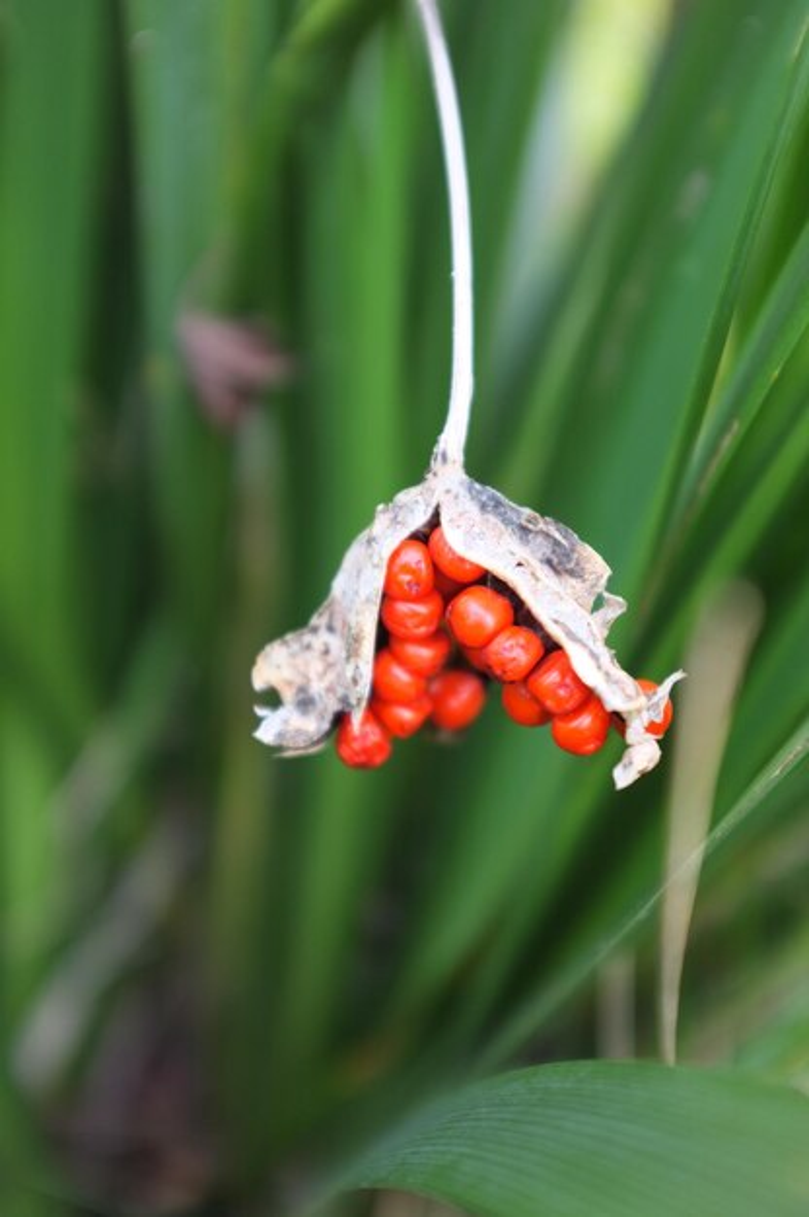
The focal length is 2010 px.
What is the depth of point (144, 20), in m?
0.36
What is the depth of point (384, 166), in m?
0.36
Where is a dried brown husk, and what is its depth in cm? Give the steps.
Position in the image: (491, 543)
Endpoints: (261, 652), (619, 597)
Size in pixels = sqrt((619 - 261)^2 + (652 - 597)^2) = 362 px
Actual size: about 5.3 cm
Depth = focal length * actual size / size in pixels = 2010 * 5.3 / 362 = 29.4 cm
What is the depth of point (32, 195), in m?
0.39
